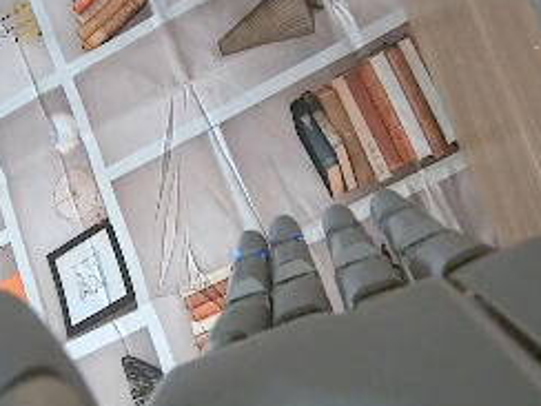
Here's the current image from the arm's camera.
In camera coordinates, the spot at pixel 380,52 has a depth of 594 millimetres.
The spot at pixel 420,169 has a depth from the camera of 573 millimetres.
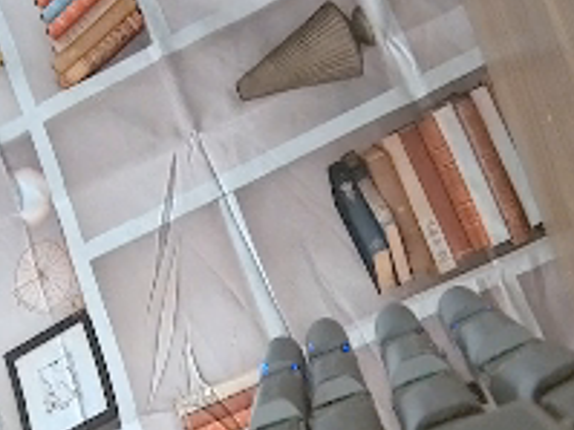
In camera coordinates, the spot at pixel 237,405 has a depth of 561 millimetres.
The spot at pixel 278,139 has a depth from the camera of 620 millimetres.
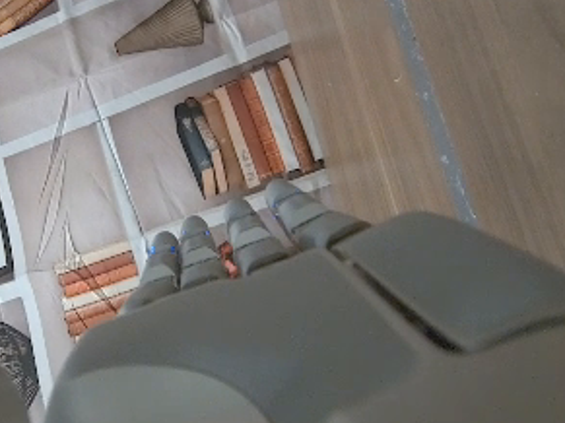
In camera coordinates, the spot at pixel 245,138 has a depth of 548 millimetres.
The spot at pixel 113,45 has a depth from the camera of 541 millimetres.
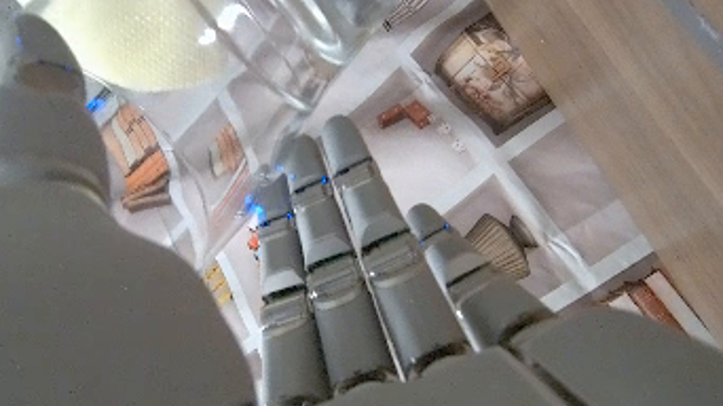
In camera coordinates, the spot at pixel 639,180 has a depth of 440 millimetres.
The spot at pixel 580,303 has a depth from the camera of 493 millimetres.
